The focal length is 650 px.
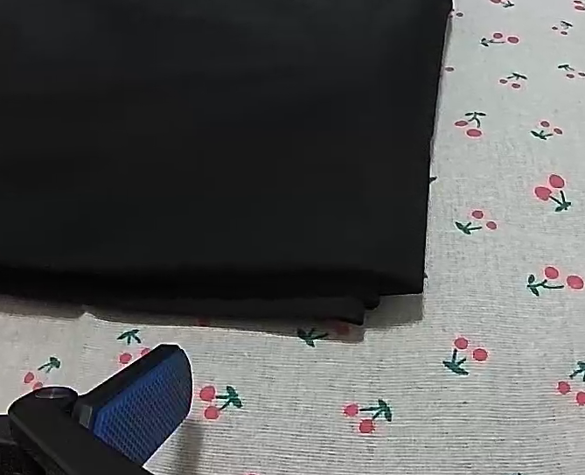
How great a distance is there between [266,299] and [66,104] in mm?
103

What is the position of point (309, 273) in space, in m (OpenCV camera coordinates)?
(0.004, 0.009, 0.168)

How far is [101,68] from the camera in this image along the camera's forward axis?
0.227 m

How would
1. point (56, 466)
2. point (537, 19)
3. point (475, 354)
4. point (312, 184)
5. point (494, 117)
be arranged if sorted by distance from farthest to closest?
point (537, 19) > point (494, 117) > point (312, 184) > point (475, 354) > point (56, 466)

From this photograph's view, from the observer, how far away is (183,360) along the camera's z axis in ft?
0.415

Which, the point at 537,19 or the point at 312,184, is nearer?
the point at 312,184

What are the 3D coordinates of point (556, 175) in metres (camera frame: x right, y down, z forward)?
(0.091, -0.021, 0.208)

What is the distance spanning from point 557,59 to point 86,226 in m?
0.209

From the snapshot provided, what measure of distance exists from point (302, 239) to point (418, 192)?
3.9 centimetres

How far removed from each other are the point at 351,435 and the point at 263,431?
0.069 feet

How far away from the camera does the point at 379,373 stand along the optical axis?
16.0 centimetres

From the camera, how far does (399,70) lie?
8.96 inches

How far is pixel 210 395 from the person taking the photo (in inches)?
6.23

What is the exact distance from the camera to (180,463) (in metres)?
0.145

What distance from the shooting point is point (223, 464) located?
145 mm

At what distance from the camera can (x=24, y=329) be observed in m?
0.172

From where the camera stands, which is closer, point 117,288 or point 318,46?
point 117,288

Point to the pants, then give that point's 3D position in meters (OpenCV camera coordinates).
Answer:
(164, 115), at (-0.044, -0.040, 0.213)
